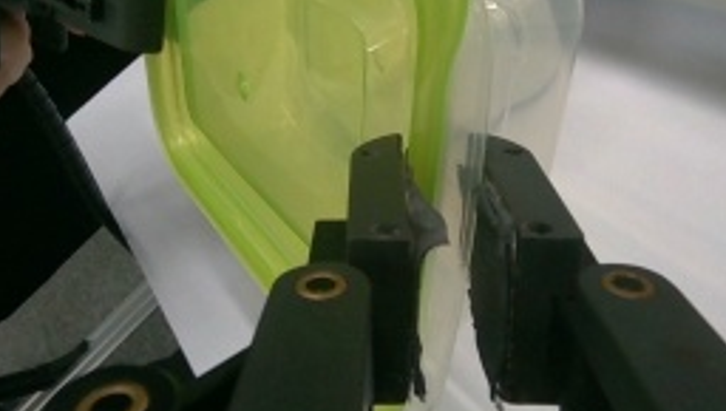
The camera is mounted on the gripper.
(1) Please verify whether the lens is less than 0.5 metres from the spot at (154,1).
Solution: Yes.
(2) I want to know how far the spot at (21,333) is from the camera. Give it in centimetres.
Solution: 153.8 centimetres.
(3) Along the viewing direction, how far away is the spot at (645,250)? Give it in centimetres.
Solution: 23.6 centimetres.
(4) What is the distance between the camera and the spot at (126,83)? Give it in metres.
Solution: 0.529 metres.
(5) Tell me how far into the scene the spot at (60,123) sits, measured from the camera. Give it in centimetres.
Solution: 54.3 centimetres.
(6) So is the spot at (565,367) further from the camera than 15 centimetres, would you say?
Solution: No.
